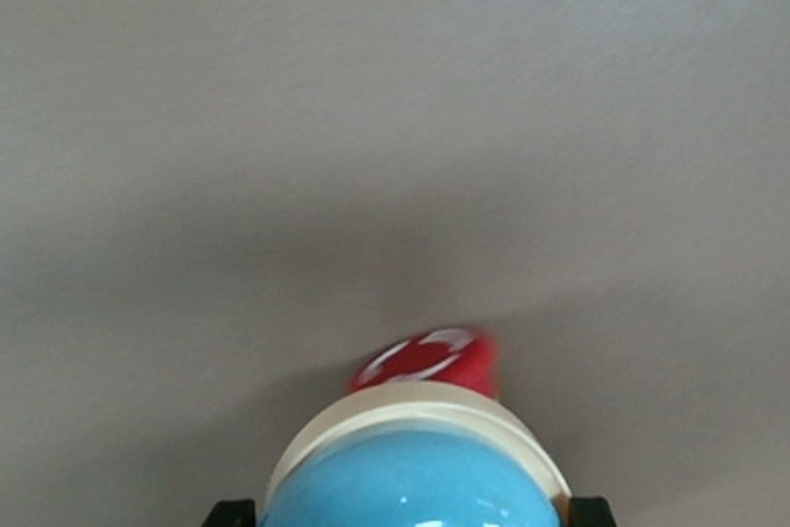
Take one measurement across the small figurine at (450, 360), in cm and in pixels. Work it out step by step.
Actual size ≈ 3.3 cm
Endpoints: (370, 358), (495, 362)
Size in the image = √((495 - 370)² + (362 - 358)²) = 125 px
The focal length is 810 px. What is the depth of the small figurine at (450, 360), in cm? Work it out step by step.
Depth = focal length · actual size / size in the image = 810 · 3.3 / 125 = 21.4 cm
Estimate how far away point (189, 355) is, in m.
0.217
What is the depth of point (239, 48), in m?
0.205
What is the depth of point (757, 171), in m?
0.213
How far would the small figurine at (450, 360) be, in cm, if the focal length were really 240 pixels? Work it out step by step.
Depth = focal length · actual size / size in the image = 240 · 3.3 / 125 = 6.3 cm
